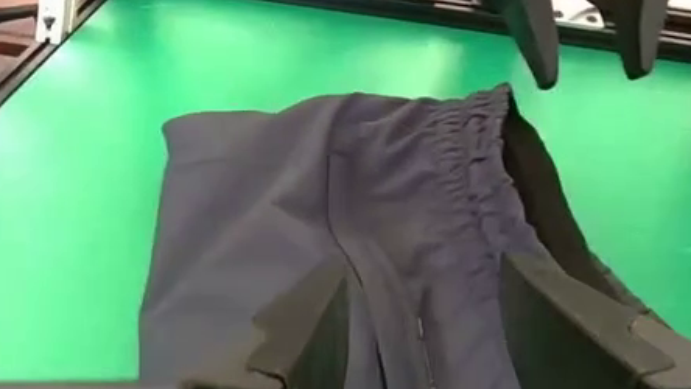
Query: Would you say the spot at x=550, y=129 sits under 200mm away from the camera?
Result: No.
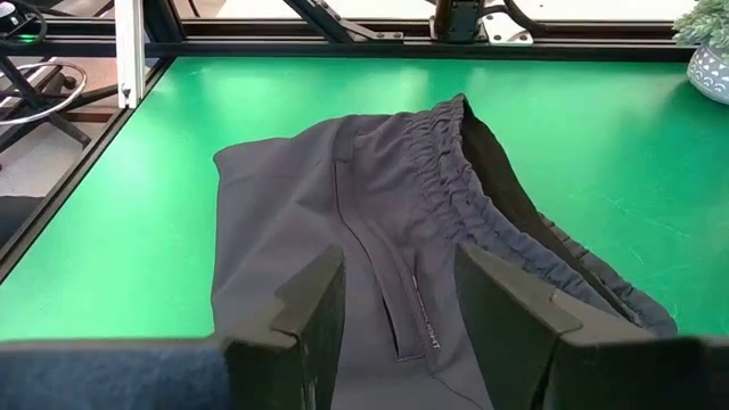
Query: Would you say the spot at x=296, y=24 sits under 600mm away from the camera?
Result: Yes.
